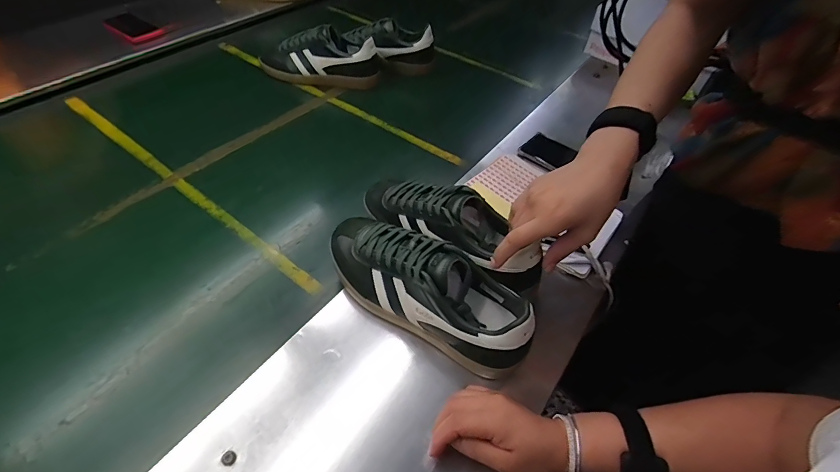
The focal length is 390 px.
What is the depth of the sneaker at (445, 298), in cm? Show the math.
Opposite edges: (332, 233), (528, 350)
Physical size parallel to the image plane ≈ 26.0 cm
Apparent size = √((528 - 332)² + (350 - 233)²) = 228 px
Depth = focal length × physical size / apparent size = 390 × 26.0 / 228 = 44.5 cm
